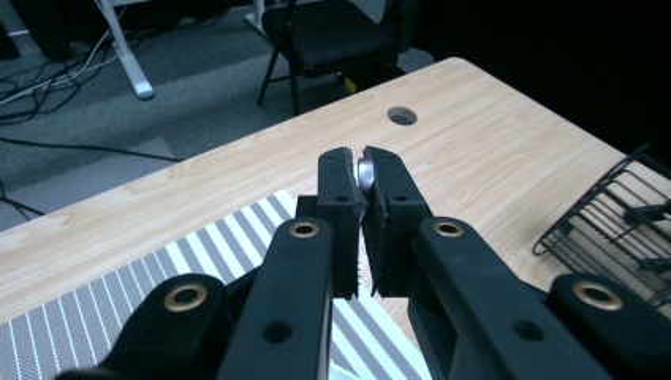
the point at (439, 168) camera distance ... 48.7 centimetres
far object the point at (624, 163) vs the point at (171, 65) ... The point at (171, 65)
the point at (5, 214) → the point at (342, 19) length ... 134.5 centimetres
